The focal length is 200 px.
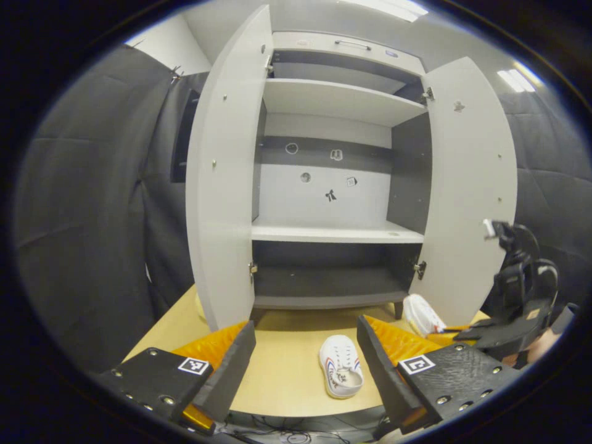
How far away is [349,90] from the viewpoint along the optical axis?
1.327 ft

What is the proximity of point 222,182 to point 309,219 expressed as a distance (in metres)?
0.50

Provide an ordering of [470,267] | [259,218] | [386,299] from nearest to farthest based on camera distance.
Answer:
[470,267]
[386,299]
[259,218]

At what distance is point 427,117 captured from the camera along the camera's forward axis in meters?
0.41

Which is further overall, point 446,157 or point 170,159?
point 170,159

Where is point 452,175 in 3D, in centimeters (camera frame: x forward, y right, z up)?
(34.6, 36.9, 12.9)

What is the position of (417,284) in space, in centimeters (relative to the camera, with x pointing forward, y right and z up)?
(46.8, 35.0, -20.5)

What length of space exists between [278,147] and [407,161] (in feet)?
1.46

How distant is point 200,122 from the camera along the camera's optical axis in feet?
0.49

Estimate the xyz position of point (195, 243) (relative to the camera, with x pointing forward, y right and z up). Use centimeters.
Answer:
(17.7, -10.0, -2.3)

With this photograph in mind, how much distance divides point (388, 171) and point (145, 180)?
1006mm

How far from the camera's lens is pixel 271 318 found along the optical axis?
53.7 centimetres

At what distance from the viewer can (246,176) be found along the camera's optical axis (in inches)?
14.24

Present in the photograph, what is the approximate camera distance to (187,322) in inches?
18.12

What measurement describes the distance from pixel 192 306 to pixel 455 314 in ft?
2.50

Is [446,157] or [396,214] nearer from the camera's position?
[446,157]

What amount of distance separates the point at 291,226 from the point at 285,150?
307 mm

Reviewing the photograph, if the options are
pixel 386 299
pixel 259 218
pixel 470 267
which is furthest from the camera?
pixel 259 218

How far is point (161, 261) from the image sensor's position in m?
0.72

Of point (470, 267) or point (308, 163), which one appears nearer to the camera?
point (470, 267)

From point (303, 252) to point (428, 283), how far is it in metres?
0.44

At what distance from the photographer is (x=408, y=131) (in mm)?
521

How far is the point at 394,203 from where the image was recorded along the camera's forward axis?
2.129 ft
